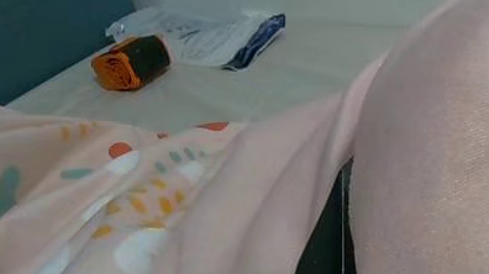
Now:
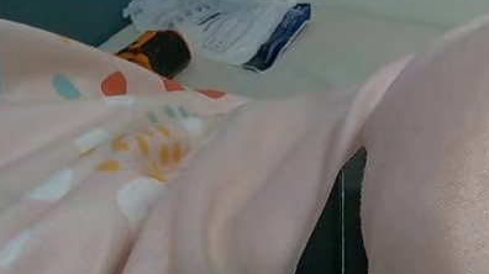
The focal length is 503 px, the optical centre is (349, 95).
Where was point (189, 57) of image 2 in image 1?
[169, 62]
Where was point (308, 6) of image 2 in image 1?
[282, 16]
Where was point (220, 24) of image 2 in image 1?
[199, 37]
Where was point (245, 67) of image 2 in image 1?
[223, 67]
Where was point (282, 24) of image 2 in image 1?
[258, 32]
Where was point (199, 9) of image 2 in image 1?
[180, 28]
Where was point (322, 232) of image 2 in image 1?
on the gripper
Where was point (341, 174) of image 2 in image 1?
on the gripper
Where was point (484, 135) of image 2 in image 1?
moved
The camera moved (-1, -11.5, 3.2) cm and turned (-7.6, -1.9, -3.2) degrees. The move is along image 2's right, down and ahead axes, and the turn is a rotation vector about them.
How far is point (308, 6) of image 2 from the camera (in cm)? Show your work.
Match in image 1: (282, 16)
Lens distortion: small
Corrected for the turn = (282, 16) rotated by (7.6, 1.9, 3.2) degrees = (304, -57)
Disparity in y = -57 - 6 = -63 px
Pixels from centre = -57 - 95 = -152 px
Depth = (focal length · move down - pixels from centre · move ahead) / disparity = (503 · (-11.5) - (-152) · 3.2) / (-63) = (-5784.5 - (-486.4)) / (-63) = -5298.1 / (-63) = 84.1 cm
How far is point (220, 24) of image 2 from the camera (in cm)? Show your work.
Match in image 1: (199, 37)
Lens distortion: small
Corrected for the turn = (199, 37) rotated by (7.6, 1.9, 3.2) degrees = (219, -39)
Disparity in y = -39 - 24 = -63 px
Pixels from centre = -39 - 95 = -134 px
Depth = (focal length · move down - pixels from centre · move ahead) / disparity = (503 · (-11.5) - (-134) · 3.2) / (-63) = (-5784.5 - (-428.8)) / (-63) = -5355.7 / (-63) = 85.0 cm
